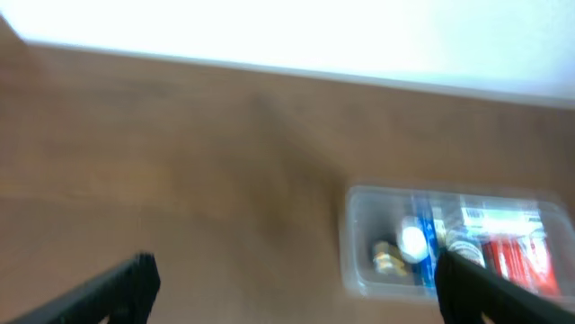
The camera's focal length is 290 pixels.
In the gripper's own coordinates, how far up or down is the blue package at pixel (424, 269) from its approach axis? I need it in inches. down 10.1 in
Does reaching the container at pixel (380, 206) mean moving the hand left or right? right
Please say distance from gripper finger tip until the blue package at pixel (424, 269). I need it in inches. about 15.9 in
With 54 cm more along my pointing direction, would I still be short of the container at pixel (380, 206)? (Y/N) N
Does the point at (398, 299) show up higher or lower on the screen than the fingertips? lower
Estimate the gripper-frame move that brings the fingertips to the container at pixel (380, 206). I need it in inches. right 5.7 in, down 7.6 in, forward 12.4 in
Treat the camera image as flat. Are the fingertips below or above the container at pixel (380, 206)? below
